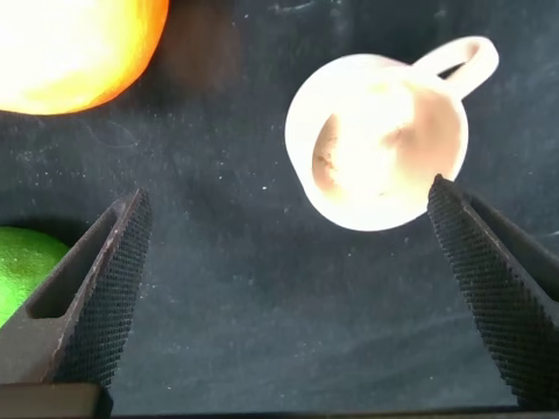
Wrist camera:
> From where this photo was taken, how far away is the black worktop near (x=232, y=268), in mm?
174
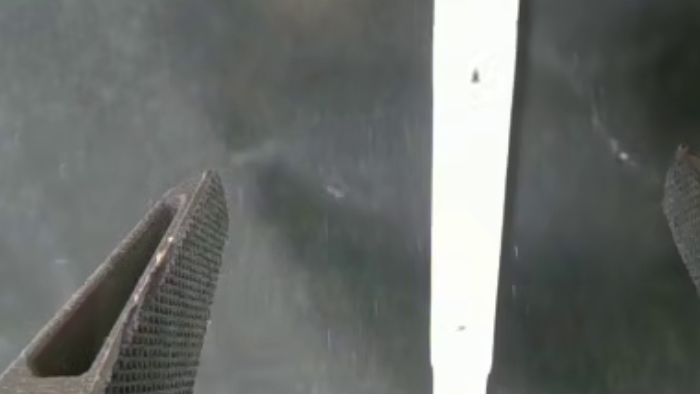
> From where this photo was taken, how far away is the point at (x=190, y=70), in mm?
133
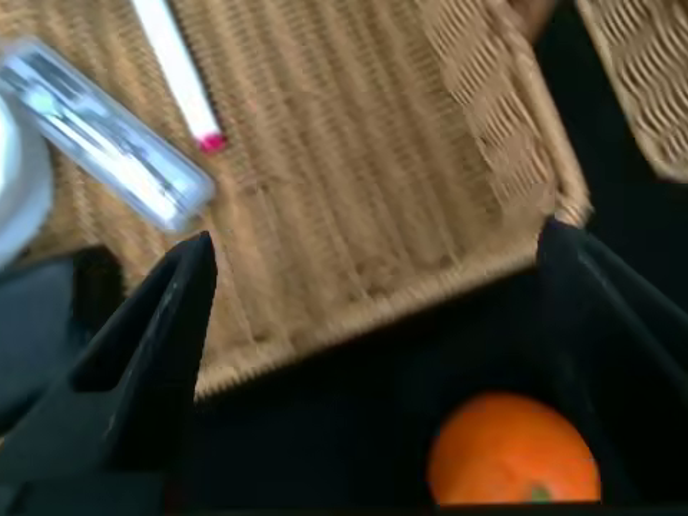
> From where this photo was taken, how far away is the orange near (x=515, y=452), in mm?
193
